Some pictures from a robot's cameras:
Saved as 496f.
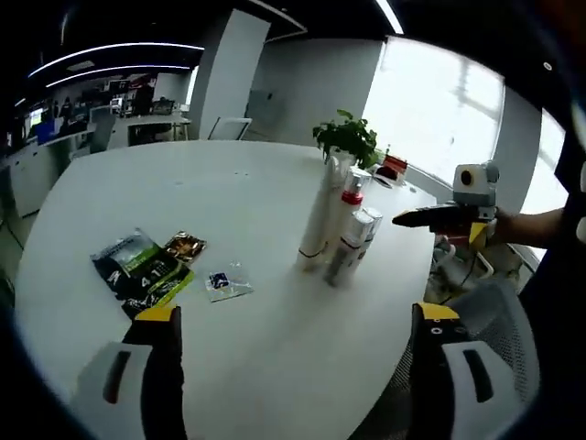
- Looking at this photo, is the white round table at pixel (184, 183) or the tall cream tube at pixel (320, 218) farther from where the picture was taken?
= white round table
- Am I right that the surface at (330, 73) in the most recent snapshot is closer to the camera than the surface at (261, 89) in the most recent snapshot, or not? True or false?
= true
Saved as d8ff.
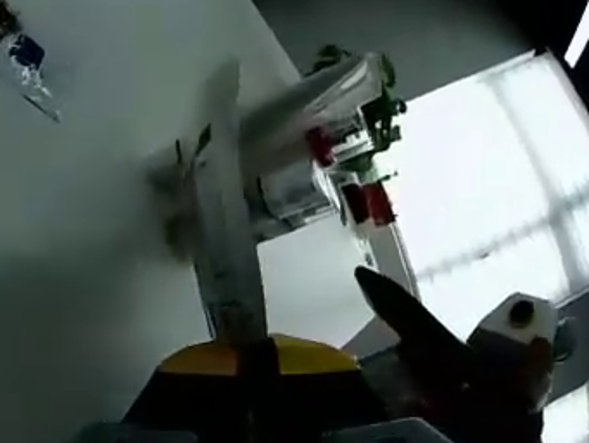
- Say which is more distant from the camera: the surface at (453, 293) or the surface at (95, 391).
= surface at (453, 293)
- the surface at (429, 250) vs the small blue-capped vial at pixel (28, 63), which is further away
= surface at (429, 250)
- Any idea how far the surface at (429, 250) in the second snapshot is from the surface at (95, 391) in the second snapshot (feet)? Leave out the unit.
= 8
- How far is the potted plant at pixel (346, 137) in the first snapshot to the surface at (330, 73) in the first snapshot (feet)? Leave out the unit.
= 7
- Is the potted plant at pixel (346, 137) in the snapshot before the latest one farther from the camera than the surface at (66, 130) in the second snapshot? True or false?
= true
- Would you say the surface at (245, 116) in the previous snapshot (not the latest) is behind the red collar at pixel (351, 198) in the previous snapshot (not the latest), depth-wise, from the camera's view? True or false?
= true
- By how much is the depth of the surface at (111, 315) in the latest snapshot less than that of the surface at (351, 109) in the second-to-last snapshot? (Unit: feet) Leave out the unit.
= 7
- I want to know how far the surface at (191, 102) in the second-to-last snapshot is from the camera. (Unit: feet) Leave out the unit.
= 8
